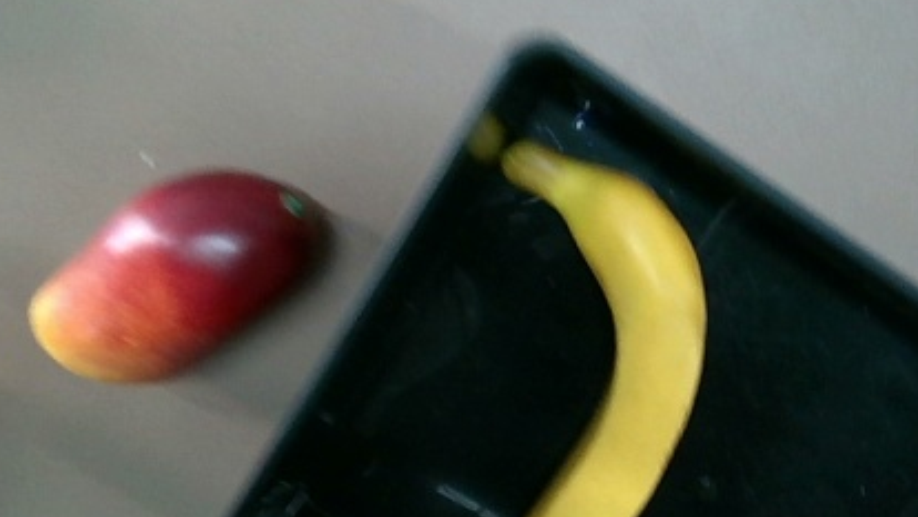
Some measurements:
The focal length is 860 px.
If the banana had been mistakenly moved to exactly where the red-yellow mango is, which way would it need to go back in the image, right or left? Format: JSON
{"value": "right"}

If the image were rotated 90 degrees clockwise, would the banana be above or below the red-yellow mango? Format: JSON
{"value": "below"}

